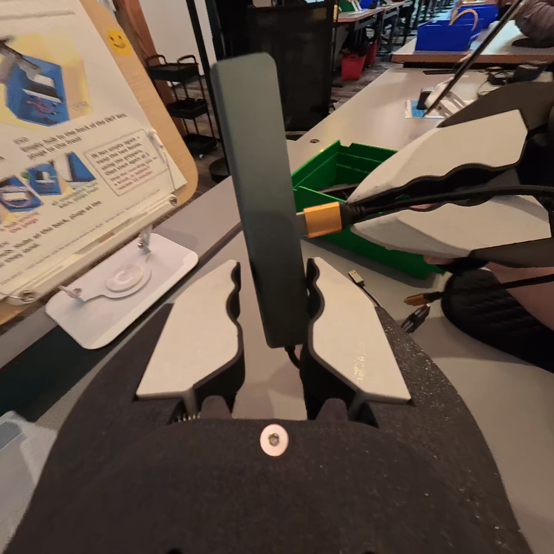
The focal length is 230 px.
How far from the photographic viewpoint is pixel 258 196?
0.11m

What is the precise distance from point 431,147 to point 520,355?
1.111ft

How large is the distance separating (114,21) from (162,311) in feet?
1.26

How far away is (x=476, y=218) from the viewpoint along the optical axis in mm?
110

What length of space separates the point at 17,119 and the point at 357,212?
328mm

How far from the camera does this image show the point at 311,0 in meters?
4.00

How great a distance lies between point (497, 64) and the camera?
122.0 centimetres

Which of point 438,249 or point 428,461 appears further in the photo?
point 438,249

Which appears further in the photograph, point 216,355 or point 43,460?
point 43,460

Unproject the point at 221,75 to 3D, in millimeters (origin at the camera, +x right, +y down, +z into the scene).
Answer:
(-23, -82, 94)

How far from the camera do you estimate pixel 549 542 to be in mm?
202

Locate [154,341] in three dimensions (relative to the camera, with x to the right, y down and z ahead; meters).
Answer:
(-0.040, 0.021, 0.076)

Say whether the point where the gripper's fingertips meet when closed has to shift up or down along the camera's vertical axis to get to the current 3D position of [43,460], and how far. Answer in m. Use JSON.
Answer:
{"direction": "down", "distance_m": 0.157}

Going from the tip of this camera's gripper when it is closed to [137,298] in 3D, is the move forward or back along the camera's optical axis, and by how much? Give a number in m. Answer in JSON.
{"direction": "forward", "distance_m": 0.248}

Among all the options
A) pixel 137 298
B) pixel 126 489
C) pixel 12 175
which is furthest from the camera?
pixel 137 298

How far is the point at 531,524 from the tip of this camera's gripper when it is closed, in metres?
0.33

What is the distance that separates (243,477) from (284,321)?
81 millimetres

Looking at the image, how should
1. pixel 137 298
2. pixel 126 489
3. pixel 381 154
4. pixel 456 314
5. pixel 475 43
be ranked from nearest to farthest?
pixel 126 489 → pixel 456 314 → pixel 137 298 → pixel 381 154 → pixel 475 43

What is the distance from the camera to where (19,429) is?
8.12 inches

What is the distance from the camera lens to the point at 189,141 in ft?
7.85

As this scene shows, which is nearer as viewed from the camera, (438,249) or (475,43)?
(438,249)

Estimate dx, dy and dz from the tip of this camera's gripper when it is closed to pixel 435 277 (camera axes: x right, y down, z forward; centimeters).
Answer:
(26.6, 0.9, 24.3)

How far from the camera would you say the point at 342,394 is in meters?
0.07

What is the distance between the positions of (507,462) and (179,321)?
35.4 cm

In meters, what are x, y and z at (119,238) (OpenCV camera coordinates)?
(-0.192, -0.047, 0.283)

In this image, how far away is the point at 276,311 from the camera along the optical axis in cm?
12.2

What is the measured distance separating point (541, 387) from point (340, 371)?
37.7 centimetres
